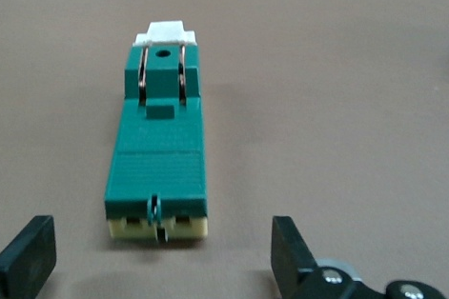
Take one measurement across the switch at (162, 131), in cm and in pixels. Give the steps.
True size ≈ 4.3 cm
Endpoints: (117, 131), (204, 131)
Size in the image = 204 − 117 = 87 px
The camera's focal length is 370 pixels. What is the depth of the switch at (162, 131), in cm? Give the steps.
Depth = focal length × true size ÷ size in the image = 370 × 4.3 ÷ 87 = 18.3 cm
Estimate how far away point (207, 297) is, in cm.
14.9
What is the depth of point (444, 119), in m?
0.237
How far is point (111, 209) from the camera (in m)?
0.156
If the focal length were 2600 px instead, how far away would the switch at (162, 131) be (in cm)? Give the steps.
Depth = focal length × true size ÷ size in the image = 2600 × 4.3 ÷ 87 = 128.5 cm
